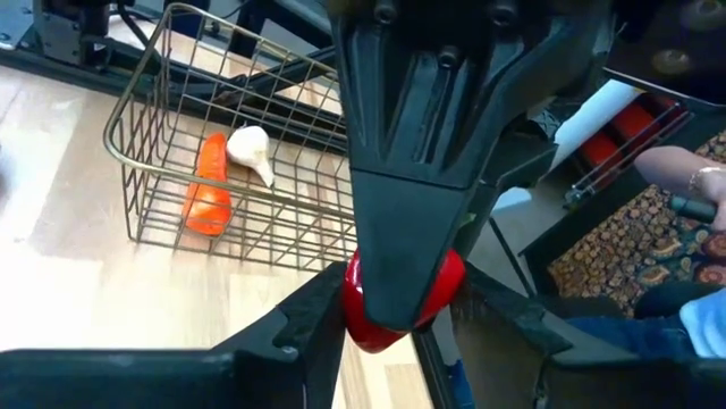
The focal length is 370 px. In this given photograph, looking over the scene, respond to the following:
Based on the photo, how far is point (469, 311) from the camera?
0.086m

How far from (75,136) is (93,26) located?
0.113m

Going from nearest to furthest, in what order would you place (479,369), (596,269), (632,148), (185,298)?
(479,369), (185,298), (596,269), (632,148)

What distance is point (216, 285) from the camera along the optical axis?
31.8cm

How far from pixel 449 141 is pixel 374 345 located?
0.060 m

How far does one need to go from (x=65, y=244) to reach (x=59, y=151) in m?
0.100

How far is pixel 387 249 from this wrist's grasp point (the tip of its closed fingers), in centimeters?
2.1

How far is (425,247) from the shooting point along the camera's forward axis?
8.9 centimetres

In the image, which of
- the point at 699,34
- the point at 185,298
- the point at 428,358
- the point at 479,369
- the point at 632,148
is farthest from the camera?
the point at 632,148

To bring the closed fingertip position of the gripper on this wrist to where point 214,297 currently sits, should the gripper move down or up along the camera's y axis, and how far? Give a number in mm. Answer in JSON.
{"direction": "down", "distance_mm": 56}

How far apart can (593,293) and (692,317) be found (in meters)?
1.002

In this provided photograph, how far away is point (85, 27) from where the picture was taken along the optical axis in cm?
35.0

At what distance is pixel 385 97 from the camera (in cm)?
9.2

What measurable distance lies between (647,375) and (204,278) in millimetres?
328

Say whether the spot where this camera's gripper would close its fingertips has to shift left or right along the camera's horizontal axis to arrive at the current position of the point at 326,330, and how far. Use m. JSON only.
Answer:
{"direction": "left", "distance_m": 0.018}

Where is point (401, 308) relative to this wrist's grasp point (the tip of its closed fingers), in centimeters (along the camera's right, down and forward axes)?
(-0.2, 0.6, -1.8)

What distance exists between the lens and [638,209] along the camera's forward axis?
4.942ft

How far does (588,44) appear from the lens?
0.280ft

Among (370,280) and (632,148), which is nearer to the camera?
(370,280)

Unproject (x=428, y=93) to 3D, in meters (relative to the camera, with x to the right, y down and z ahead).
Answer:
(0.015, -0.028, 0.091)

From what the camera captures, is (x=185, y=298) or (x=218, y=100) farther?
(x=218, y=100)

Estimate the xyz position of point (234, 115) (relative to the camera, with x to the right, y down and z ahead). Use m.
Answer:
(-0.163, -0.114, 0.451)

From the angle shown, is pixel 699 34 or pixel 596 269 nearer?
pixel 699 34

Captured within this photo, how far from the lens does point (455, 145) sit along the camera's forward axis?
0.287ft

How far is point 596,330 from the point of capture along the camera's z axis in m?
0.718

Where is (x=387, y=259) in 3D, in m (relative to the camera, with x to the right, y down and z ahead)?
(0.005, 0.013, 0.091)

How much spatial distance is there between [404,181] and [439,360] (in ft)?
1.147
